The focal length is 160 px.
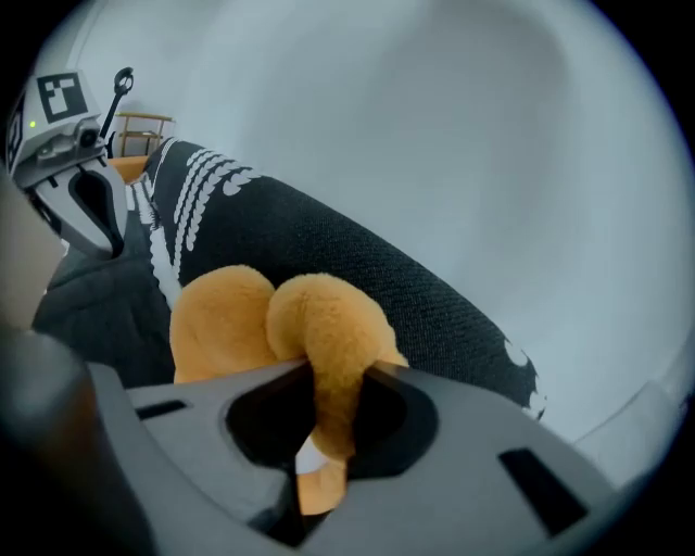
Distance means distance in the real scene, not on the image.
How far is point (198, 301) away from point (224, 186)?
18.0 cm

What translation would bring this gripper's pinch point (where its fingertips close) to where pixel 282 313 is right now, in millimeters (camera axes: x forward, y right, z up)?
(2, -33, 29)

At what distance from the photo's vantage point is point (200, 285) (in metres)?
0.127

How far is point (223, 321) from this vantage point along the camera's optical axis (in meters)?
0.124

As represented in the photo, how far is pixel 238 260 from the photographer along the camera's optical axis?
0.164 meters

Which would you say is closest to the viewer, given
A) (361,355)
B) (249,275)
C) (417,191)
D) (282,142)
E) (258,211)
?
(361,355)

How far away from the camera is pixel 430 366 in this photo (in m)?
0.124

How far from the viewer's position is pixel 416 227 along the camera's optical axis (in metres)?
0.165

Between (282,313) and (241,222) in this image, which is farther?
(241,222)

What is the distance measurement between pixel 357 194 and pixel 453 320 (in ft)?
0.555

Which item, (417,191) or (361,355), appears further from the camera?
(417,191)

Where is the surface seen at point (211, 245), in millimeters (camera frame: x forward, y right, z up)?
(180, -168, 41)

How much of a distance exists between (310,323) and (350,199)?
15.6cm

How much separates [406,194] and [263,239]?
165mm

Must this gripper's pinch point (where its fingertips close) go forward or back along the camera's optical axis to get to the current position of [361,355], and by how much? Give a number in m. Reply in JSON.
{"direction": "back", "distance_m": 0.020}

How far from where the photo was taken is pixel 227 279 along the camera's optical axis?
0.132 metres

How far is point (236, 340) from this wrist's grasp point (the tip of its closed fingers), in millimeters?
83

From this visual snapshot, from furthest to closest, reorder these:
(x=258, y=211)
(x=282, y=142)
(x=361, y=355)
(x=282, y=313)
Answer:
(x=282, y=142) > (x=258, y=211) > (x=282, y=313) > (x=361, y=355)

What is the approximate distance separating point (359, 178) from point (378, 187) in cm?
2.6

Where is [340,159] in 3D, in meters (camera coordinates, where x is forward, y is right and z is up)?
(0.182, 0.000, 0.150)

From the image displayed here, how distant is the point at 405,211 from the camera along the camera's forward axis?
16.6cm

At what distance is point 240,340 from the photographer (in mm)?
121

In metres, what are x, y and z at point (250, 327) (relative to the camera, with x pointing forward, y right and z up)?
(0.123, -0.074, -0.041)

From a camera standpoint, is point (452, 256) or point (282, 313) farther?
point (452, 256)

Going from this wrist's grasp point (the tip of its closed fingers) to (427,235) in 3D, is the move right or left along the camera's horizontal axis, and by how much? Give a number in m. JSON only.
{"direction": "right", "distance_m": 0.100}

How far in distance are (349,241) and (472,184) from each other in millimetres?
141

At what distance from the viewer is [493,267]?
13.5 cm
